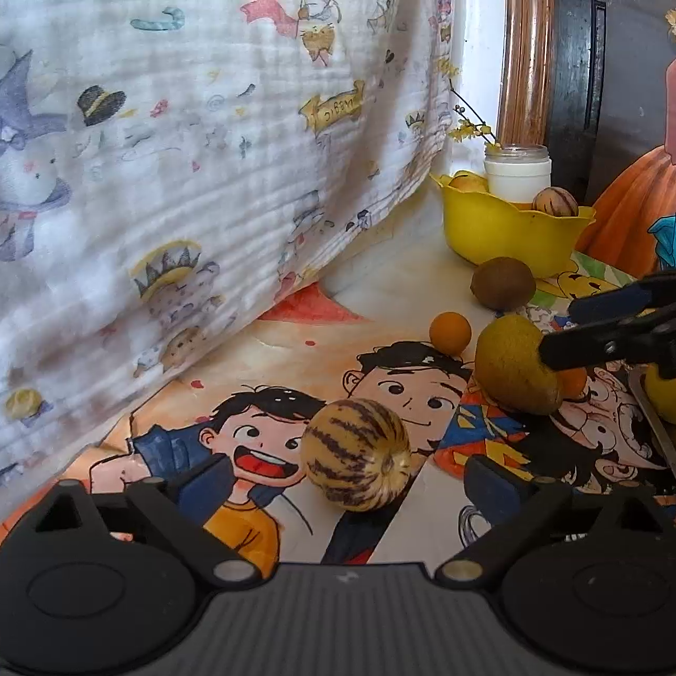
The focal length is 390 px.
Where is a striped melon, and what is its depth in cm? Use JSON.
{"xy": [356, 453], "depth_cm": 15.0}
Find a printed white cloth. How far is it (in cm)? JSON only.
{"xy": [162, 183], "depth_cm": 12.3}
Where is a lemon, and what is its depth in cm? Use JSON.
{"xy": [675, 393], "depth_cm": 21.4}
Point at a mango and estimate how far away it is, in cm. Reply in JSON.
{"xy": [515, 372], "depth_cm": 22.2}
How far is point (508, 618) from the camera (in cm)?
4.5
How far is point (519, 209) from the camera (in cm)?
34.7
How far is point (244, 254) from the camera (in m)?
0.185
